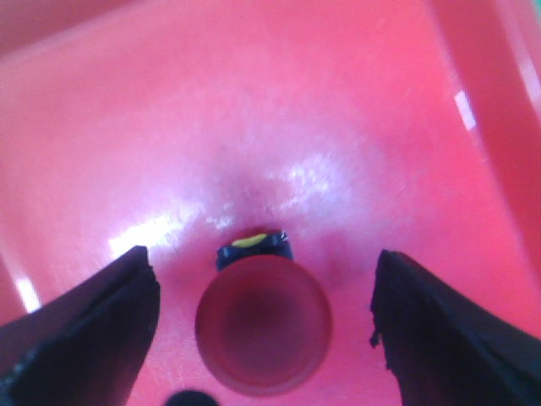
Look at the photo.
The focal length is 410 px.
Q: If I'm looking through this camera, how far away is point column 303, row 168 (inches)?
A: 7.5 inches
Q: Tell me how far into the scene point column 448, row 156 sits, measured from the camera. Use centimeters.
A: 19.1 centimeters
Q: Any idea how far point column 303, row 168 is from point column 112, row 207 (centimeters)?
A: 8.7 centimeters
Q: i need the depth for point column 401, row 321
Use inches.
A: 3.9 inches
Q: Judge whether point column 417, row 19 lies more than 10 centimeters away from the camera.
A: yes
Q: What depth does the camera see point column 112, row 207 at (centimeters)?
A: 18.7 centimeters
